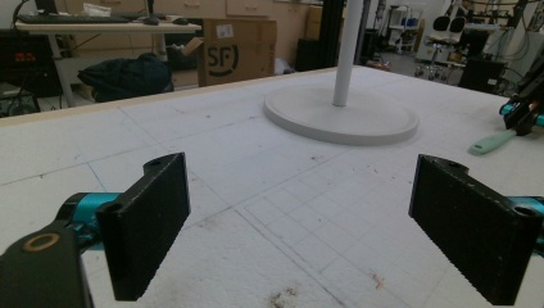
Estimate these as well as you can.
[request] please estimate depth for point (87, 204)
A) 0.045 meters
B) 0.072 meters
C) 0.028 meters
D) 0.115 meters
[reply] B
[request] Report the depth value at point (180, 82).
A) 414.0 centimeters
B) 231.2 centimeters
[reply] B
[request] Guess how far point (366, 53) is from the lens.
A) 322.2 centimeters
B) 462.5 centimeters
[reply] A
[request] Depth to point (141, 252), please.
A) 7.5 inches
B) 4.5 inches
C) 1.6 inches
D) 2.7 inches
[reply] D
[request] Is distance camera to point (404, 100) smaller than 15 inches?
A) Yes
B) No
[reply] B
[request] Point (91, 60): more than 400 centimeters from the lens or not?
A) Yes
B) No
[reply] B
